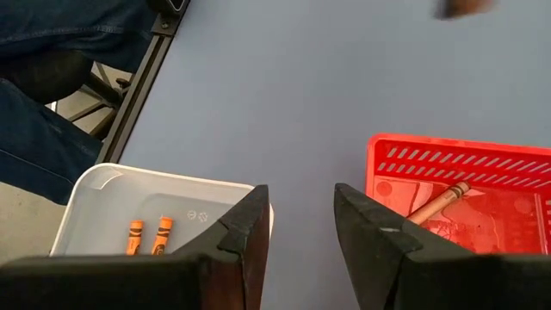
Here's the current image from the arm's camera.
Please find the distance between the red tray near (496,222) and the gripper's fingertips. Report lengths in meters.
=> About 0.184 metres
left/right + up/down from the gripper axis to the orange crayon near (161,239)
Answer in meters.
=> Left 0.098 metres / down 0.083 metres
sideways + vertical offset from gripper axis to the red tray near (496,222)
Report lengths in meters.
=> Right 0.154 metres / down 0.064 metres
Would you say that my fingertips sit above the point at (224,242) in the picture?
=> Yes
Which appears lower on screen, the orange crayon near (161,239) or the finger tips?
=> The orange crayon near (161,239)
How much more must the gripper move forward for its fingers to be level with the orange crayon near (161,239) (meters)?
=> About 0.083 metres
